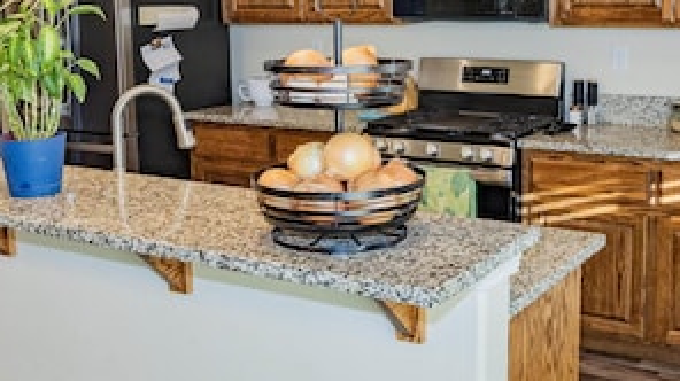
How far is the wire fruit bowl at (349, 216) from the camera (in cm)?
171.3
